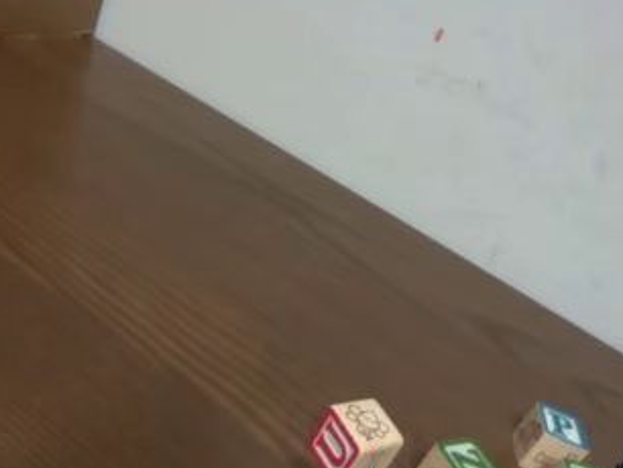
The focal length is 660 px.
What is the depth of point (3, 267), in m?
0.371
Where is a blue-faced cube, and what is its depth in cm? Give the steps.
Position in the image: (550, 438)
Opposite edges: (516, 447), (579, 423)
Size in the image = √((579 − 516)² + (447 − 423)²) = 67 px
Real size ≈ 4.1 cm
Distance = focal length × real size / size in the image = 660 × 4.1 / 67 = 40.4 cm
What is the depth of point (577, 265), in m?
0.591
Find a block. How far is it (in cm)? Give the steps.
Position in the image: (355, 442)
Opposite edges: (319, 464), (387, 419)
Size in the image = √((387 − 319)² + (464 − 419)²) = 82 px
Real size ≈ 4.2 cm
Distance = focal length × real size / size in the image = 660 × 4.2 / 82 = 33.8 cm
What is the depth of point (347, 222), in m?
0.596
